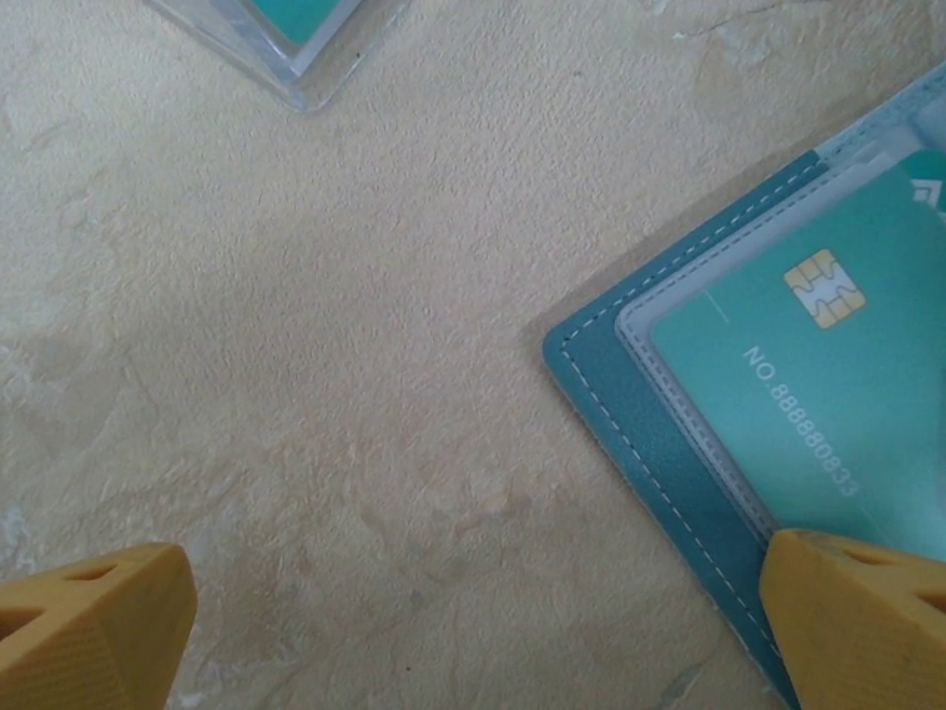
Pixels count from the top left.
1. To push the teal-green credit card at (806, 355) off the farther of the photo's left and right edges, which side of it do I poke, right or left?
Right.
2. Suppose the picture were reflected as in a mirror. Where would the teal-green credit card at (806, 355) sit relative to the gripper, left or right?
Left.
